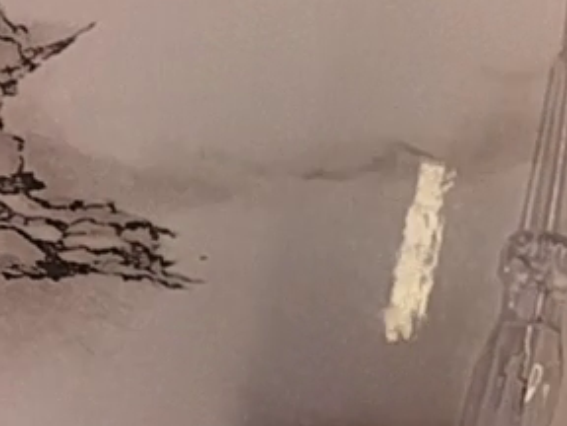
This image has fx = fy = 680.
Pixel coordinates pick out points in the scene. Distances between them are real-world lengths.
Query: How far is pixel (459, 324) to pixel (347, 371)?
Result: 0.8 inches.
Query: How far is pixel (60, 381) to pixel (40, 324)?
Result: 0.4 inches.
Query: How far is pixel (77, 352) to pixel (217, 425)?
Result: 1.1 inches.
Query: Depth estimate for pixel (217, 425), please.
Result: 4.4 inches.
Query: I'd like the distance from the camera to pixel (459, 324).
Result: 4.4 inches.
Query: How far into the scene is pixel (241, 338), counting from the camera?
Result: 4.6 inches.
